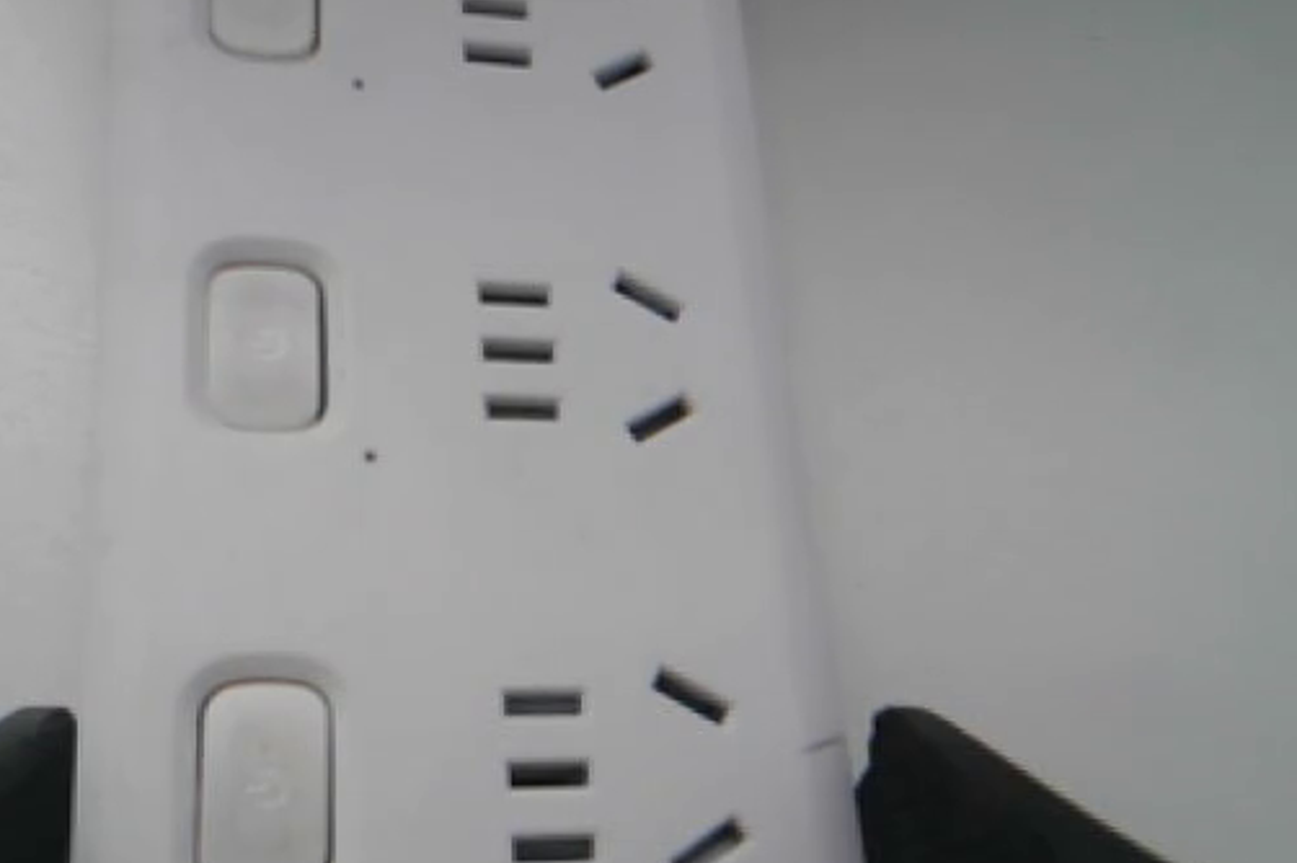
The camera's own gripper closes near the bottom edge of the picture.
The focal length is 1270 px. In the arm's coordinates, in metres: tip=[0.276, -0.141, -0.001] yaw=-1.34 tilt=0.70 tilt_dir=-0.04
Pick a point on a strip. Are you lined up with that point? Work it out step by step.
Strip: pixel (471, 546)
Spot straight below the gripper: (483, 852)
Offset right in the image ≈ -0.004 m
Offset up in the image ≈ 0.027 m
Image right, in the arm's axes = (cos(yaw), sin(yaw)) = (cos(-1.34), sin(-1.34)) = (0.229, -0.973)
Image up, in the arm's axes = (-sin(yaw), cos(yaw)) = (0.973, 0.229)
Move = offset right · image right + offset up · image up = -0.004 · (0.229, -0.973) + 0.027 · (0.973, 0.229) = (0.025, 0.010) m
Target = tip + move = (0.276, -0.141) + (0.025, 0.010) = (0.301, -0.131) m
Length of the move = √(0.025² + 0.010²) = 0.027 m
Lined up (within 0.02 m)? 0.027 ≥ 0.02, so no
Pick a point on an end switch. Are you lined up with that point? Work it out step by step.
End switch: pixel (264, 784)
Spot straight below the gripper: (483, 852)
Offset right in the image ≈ -0.021 m
Offset up in the image ≈ 0.005 m
Image right, in the arm's axes = (cos(yaw), sin(yaw)) = (cos(-1.34), sin(-1.34)) = (0.229, -0.973)
Image up, in the arm's axes = (-sin(yaw), cos(yaw)) = (0.973, 0.229)
Move = offset right · image right + offset up · image up = -0.021 · (0.229, -0.973) + 0.005 · (0.973, 0.229) = (0.000, 0.022) m
Target = tip + move = (0.276, -0.141) + (0.000, 0.022) = (0.276, -0.119) m
Length of the move = √(0.000² + 0.022²) = 0.022 m
Lined up (within 0.02 m)? 0.022 ≥ 0.02, so no
